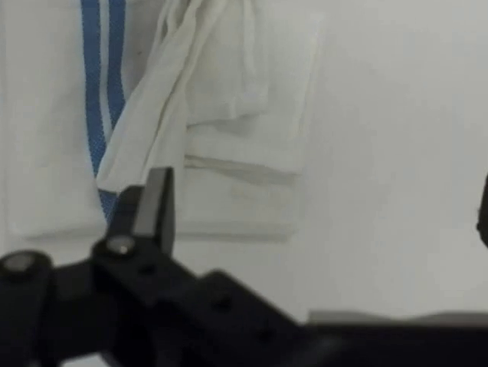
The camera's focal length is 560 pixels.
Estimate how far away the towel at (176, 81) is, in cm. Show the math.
Actual size ~ 18.7 cm
Opposite edges: (5, 80), (312, 82)
Apparent size = sqrt((312 - 5)**2 + (82 - 80)**2) = 307 px
Distance = focal length * actual size / apparent size = 560 * 18.7 / 307 = 34.1 cm
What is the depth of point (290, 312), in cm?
38.4
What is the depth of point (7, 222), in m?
0.330
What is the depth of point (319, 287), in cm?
38.6
